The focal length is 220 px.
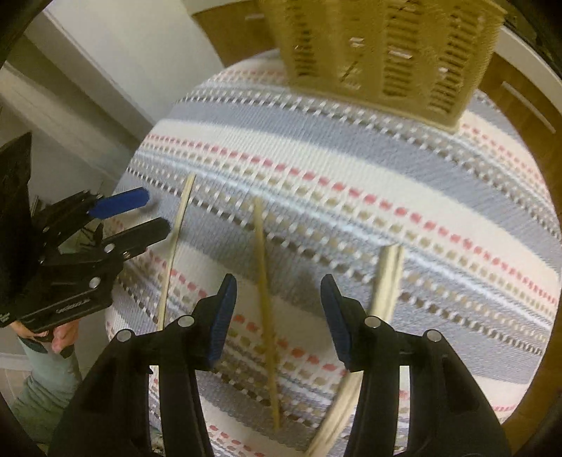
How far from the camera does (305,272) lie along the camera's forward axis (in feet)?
0.49

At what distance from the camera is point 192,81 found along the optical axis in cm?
39.9

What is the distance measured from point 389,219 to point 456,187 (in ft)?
0.23

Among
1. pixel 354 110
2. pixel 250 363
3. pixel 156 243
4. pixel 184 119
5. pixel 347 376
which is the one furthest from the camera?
pixel 184 119

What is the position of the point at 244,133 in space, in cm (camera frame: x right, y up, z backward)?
(-3.5, 9.3, -19.6)

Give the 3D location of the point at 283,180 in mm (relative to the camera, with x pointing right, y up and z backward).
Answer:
(3, 38, -171)

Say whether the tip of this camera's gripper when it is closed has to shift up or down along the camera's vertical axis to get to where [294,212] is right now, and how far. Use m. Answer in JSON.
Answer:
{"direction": "up", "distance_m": 0.048}

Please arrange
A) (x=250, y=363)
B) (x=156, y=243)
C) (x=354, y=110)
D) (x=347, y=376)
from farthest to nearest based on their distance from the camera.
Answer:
(x=156, y=243) > (x=354, y=110) > (x=250, y=363) > (x=347, y=376)

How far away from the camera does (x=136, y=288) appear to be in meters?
0.19

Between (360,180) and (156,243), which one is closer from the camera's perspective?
(360,180)

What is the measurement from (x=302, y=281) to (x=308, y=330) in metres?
0.04

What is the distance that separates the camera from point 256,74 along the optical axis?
0.22 meters

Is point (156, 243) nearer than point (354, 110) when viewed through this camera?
No

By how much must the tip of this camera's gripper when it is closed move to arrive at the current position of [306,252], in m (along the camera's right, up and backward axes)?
(0.018, 0.019, -0.024)

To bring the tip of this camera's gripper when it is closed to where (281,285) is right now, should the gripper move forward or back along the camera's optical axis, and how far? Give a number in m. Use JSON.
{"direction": "forward", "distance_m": 0.023}

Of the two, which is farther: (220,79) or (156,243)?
(220,79)

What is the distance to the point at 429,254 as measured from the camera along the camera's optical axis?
127mm

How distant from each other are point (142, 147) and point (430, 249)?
1.139 ft

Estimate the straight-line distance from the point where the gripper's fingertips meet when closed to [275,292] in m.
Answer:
0.03

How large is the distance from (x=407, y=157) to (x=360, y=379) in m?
0.17

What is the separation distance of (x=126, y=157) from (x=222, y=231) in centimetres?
76.8

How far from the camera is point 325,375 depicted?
0.13m

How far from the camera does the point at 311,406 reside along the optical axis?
0.12 meters

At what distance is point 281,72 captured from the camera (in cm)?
20.8

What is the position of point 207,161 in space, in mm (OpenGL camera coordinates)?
(-72, 66, -200)

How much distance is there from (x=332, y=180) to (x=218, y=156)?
11.2 cm

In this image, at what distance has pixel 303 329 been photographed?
140 mm
